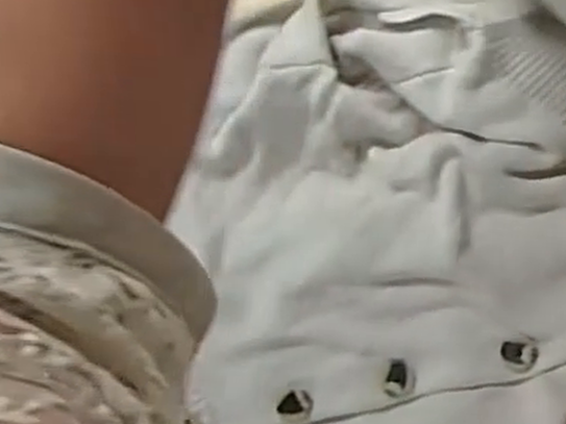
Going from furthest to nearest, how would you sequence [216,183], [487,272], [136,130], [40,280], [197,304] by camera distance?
[216,183]
[487,272]
[197,304]
[136,130]
[40,280]

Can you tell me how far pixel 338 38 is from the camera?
63.5 cm

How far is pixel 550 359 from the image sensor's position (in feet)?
1.87

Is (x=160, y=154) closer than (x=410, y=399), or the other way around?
(x=160, y=154)

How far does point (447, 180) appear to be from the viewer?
592mm

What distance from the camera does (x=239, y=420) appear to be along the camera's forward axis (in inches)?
25.32

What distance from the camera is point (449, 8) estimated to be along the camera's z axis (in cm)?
58.1

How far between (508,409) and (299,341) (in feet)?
0.53

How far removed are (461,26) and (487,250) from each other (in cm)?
15.9

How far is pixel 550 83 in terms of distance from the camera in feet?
1.90

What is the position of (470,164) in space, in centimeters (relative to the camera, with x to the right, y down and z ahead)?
(13.2, -3.5, 58.0)

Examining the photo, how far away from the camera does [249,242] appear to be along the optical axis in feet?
2.19

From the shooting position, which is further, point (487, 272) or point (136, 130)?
point (487, 272)

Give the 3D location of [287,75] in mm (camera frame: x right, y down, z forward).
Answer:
(6, -97, 619)

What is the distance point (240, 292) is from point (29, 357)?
16.12 inches

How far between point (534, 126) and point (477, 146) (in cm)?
4.2

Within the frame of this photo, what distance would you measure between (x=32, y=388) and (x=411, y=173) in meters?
0.41

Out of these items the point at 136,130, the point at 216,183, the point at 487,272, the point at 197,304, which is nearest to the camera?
the point at 136,130

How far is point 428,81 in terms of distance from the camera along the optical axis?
1.968ft

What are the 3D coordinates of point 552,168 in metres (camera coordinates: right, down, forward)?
(0.189, -0.032, 0.565)

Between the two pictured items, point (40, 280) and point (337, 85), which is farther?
point (337, 85)

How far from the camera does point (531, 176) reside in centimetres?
57.0
